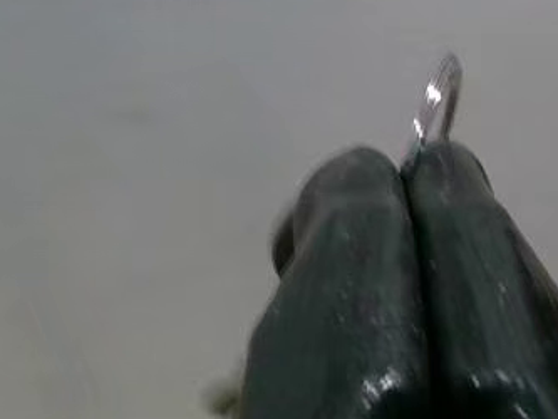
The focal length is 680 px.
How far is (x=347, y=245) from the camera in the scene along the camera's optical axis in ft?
0.22

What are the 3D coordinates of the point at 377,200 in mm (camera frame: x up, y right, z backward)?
(1, 11, -75)

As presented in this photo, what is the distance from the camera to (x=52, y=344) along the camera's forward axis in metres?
0.87

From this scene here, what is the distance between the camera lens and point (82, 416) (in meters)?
0.92

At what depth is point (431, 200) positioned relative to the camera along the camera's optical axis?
0.08 meters

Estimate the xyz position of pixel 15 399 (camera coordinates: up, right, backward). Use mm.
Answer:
(-236, -329, -920)

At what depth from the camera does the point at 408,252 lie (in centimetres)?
6.9

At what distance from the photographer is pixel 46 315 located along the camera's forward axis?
856mm

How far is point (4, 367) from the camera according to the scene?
0.90m

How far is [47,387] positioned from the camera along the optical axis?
906 millimetres
